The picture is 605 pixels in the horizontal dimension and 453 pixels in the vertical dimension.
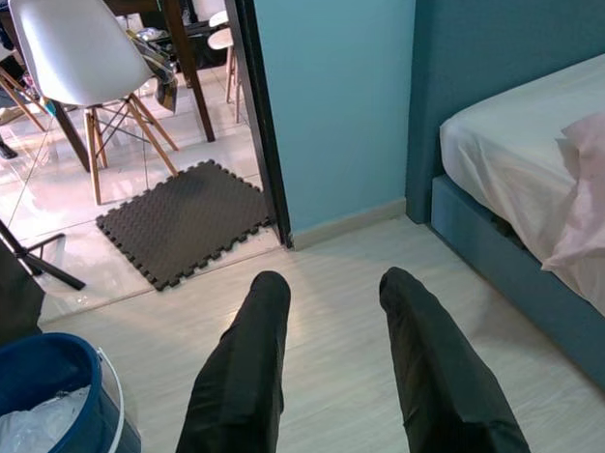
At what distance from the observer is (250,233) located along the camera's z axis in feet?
4.426

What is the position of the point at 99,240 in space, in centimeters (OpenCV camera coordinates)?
(-71.8, 5.1, 140.7)

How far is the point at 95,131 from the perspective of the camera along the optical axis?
5.401 feet

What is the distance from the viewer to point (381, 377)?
2.961 ft

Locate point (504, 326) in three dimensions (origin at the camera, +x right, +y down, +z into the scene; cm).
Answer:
(49.1, 24.5, 95.8)

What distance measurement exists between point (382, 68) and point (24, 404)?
1109 mm

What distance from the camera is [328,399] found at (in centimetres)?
88.0

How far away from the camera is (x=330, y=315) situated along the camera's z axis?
1053 mm

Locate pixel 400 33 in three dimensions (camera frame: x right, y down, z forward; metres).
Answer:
(0.244, -0.481, 0.981)

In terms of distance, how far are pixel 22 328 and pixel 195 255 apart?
485 millimetres

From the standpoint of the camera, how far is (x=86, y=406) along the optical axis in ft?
2.154

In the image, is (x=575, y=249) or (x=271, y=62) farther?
(x=271, y=62)

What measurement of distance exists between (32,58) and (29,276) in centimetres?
70.2

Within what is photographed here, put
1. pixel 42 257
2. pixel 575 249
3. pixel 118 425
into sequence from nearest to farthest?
1. pixel 575 249
2. pixel 118 425
3. pixel 42 257

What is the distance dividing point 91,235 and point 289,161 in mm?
833

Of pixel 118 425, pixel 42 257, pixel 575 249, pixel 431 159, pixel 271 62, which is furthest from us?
pixel 42 257

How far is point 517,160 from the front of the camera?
0.839 m

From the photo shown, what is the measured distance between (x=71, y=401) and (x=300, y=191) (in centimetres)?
73.4

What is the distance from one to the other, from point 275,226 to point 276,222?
0.069 feet

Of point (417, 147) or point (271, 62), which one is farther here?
point (417, 147)

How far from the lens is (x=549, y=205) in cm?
77.1

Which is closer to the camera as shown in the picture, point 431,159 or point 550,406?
point 550,406

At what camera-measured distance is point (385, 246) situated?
122.8 centimetres
